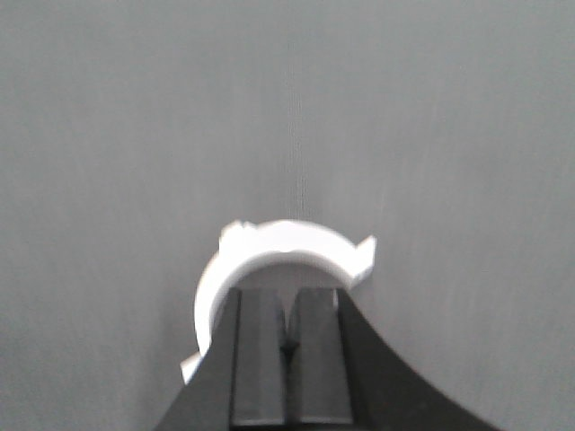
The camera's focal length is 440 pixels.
In terms of depth, which comes first from the camera: the point at [150, 226] or the point at [110, 385]?
the point at [110, 385]

From this vantage point, how far off is the point at [160, 172] (meters)?
0.382 m

I'd like the distance from the camera to the point at [285, 219]. (in meters)
0.355 m

Camera-to-point at [463, 101] range (meters)?
0.423 m

